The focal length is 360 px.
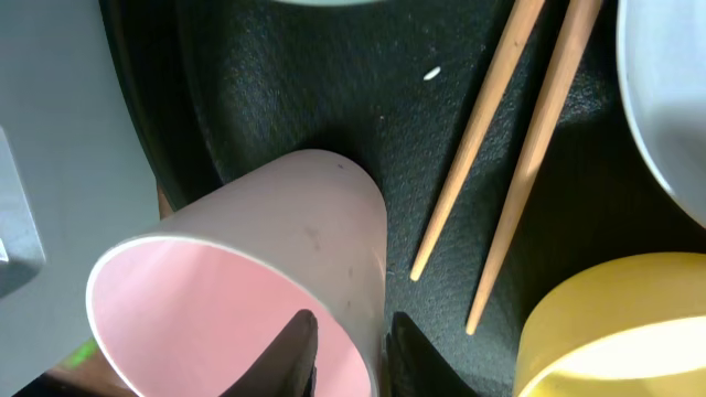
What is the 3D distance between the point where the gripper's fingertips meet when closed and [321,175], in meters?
0.048

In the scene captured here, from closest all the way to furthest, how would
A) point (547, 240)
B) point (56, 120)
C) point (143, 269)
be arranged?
point (143, 269) → point (56, 120) → point (547, 240)

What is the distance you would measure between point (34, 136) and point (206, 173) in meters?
0.060

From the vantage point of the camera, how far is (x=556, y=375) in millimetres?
166

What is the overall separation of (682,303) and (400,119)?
0.102 m

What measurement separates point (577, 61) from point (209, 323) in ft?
0.465

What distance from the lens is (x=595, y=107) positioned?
11.7 cm

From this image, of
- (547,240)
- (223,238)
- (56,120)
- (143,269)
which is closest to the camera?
(223,238)

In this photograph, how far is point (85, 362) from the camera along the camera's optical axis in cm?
28.8

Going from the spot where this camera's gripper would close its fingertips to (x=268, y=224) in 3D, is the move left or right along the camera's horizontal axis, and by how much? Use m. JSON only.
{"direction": "left", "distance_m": 0.018}

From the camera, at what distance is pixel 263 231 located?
7.7 centimetres

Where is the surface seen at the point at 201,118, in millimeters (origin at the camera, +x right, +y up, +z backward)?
(-64, 34, -154)

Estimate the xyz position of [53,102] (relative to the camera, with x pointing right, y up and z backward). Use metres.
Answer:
(-0.100, 0.032, -0.119)

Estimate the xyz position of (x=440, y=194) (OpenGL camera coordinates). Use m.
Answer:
(0.037, 0.001, -0.144)

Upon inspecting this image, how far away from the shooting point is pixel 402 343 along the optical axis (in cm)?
7.5

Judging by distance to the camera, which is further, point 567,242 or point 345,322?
point 567,242

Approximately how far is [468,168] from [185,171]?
117 millimetres

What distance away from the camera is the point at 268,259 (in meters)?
0.070

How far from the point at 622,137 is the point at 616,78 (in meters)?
0.020

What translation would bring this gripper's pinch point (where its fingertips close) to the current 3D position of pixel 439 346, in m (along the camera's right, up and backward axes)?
(0.046, -0.042, -0.089)

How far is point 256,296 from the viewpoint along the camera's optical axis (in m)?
0.125

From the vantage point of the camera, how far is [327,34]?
0.127 m

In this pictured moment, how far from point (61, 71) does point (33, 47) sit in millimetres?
10

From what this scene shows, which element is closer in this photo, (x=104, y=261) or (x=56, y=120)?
(x=104, y=261)

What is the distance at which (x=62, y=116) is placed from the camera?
123mm

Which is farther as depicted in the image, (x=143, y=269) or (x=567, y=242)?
(x=567, y=242)

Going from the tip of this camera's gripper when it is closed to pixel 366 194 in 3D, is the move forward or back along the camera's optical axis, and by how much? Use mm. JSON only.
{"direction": "forward", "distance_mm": 36}
